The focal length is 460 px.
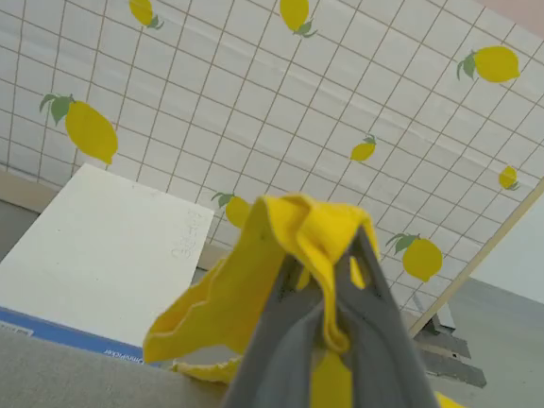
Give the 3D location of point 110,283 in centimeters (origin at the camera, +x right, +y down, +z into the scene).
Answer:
(-20.9, 10.3, 61.6)

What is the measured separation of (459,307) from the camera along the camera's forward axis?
1110 millimetres

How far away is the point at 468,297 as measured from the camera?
3.807 ft

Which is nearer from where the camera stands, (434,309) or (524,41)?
(524,41)

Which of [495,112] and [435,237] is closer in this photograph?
[495,112]

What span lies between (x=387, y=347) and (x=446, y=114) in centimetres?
65.5

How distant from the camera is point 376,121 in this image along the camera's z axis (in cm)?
67.4

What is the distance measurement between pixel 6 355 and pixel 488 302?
117.1cm

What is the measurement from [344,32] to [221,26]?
163mm

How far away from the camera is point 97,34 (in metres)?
0.634

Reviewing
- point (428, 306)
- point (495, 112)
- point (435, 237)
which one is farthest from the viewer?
point (428, 306)

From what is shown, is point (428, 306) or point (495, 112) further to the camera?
point (428, 306)

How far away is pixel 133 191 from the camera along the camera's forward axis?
0.765 metres

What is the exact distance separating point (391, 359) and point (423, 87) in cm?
63.3

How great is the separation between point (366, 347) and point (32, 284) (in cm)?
59.3

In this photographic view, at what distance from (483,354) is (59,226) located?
2.987 feet

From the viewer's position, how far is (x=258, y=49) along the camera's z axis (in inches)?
24.64

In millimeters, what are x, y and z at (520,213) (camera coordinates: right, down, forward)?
(429, 17, 751)

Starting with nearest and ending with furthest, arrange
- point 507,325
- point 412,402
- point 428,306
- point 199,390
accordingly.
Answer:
point 412,402
point 199,390
point 428,306
point 507,325

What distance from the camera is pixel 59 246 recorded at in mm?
633

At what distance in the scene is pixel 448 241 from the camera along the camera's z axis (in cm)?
79.7

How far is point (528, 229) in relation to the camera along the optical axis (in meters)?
0.962

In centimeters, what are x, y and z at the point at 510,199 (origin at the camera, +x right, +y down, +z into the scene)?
(40.1, -0.8, 73.5)
